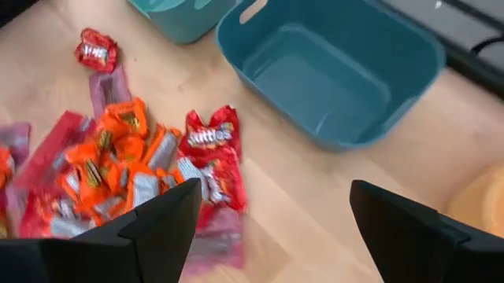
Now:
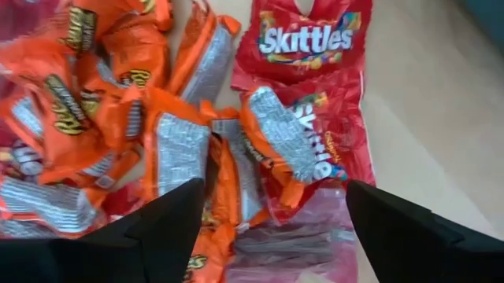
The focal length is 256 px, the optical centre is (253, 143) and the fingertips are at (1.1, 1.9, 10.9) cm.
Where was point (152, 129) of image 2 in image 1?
[132, 181]
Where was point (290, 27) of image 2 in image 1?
[198, 131]
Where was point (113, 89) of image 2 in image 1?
[116, 164]
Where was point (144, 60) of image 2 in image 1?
[132, 151]
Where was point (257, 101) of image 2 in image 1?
[182, 164]
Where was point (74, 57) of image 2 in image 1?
[99, 152]
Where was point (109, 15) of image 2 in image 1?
[118, 132]
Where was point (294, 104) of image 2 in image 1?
[204, 166]
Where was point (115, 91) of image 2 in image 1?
[117, 165]
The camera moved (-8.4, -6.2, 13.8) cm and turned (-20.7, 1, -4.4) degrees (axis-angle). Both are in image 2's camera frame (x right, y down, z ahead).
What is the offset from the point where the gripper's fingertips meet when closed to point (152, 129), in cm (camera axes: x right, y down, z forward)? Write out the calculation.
In image 1: (132, 181)
Lens distortion: small
Without the rotation = (132, 181) rotated by (20.7, -1, 4.4) degrees = (125, 77)
Disparity in y = 77 - 129 = -52 px
Pixels from centre = 77 - 143 = -66 px
Depth = (focal length * move down - pixels from centre * move ahead) / disparity = (256 * (-6.2) - (-66) * 13.8) / (-52) = (-1587.2 - (-910.8)) / (-52) = -676.4 / (-52) = 13.0 cm
Right of the camera = (x - centre x) * depth / focal length = (152 - 253) * 13.0 / 256 = -5.1 cm
Down from the camera = (y - centre y) * depth / focal length = (129 - 143) * 13.0 / 256 = -0.7 cm
Offset = (right, down, depth) - fingertips = (-5.1, -0.7, 13.0) - (1.1, 1.9, 10.9) = (-6.2, -2.6, 2.1) cm
Between the fingers? no
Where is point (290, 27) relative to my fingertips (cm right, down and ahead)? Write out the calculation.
In image 1: (198, 131)
Lens distortion: small
Without the rotation = (198, 131) rotated by (20.7, -1, 4.4) degrees = (193, 27)
Disparity in x = 193 - 290 = -97 px
Pixels from centre = 193 - 253 = -60 px
Depth = (focal length * move right - pixels from centre * move ahead) / disparity = (256 * (-8.4) - (-60) * 13.8) / (-97) = (-2150.4 - (-828)) / (-97) = -1322.4 / (-97) = 13.6 cm
Right of the camera = (x - centre x) * depth / focal length = (290 - 253) * 13.6 / 256 = 2.0 cm
Down from the camera = (y - centre y) * depth / focal length = (27 - 143) * 13.6 / 256 = -6.2 cm
Offset = (right, down, depth) - fingertips = (2.0, -6.2, 13.6) - (1.1, 1.9, 10.9) = (0.9, -8.1, 2.7) cm
Between the fingers? no
